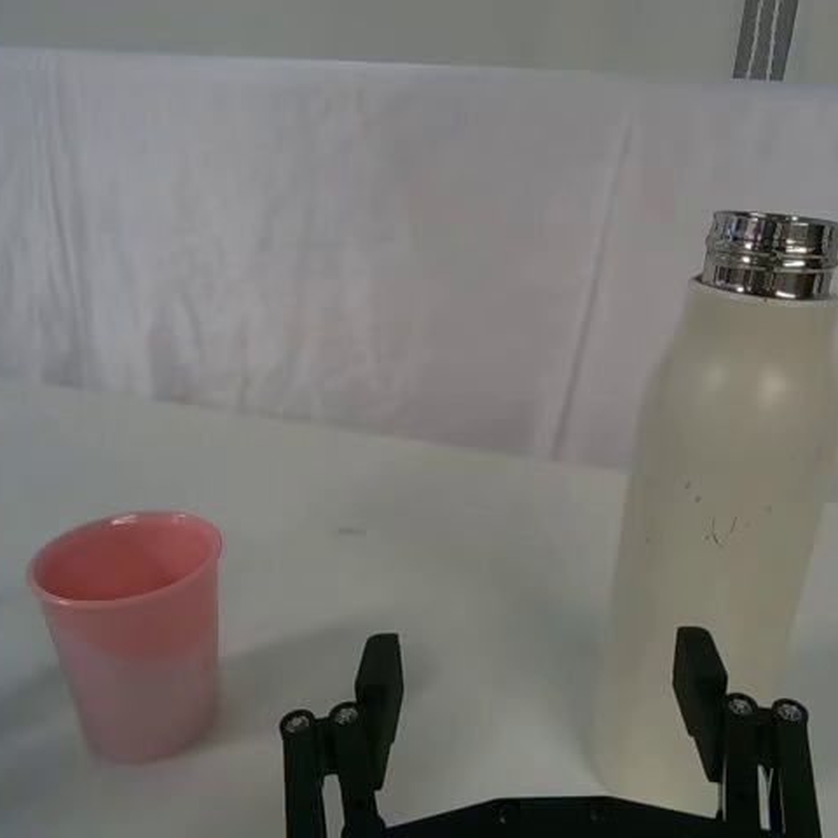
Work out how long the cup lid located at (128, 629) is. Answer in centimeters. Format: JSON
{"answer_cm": 9.9}
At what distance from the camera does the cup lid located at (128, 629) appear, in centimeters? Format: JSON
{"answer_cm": 24.7}
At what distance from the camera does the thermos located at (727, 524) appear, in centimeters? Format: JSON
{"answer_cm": 21.8}
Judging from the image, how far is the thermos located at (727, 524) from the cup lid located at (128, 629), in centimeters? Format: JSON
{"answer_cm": 21.4}
